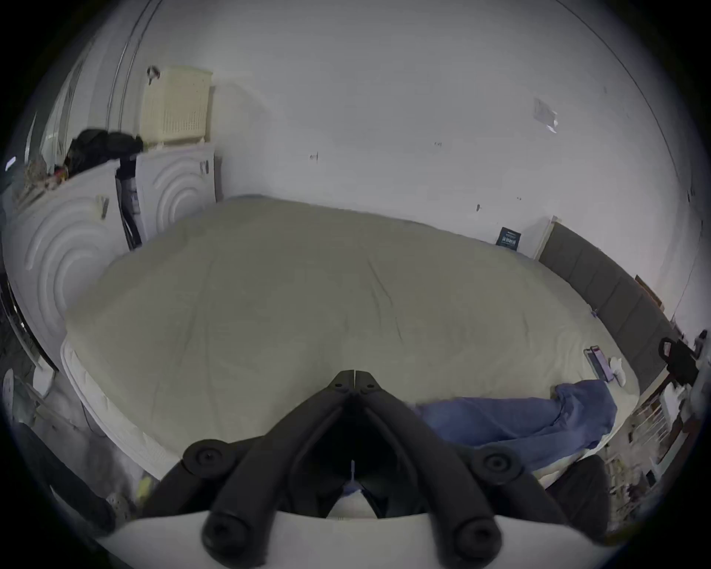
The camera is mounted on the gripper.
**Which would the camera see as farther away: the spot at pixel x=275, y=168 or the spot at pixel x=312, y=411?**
The spot at pixel x=275, y=168

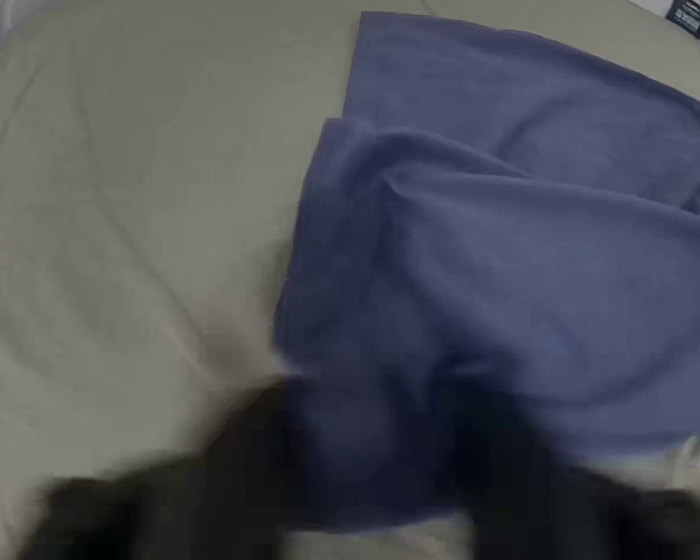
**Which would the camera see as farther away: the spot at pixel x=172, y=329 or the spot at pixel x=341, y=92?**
The spot at pixel x=341, y=92

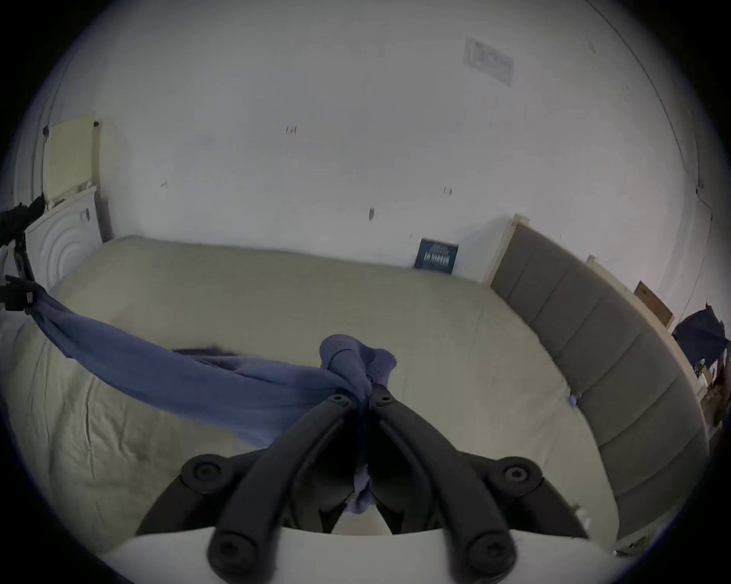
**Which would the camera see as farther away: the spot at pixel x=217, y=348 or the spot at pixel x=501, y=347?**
The spot at pixel x=501, y=347

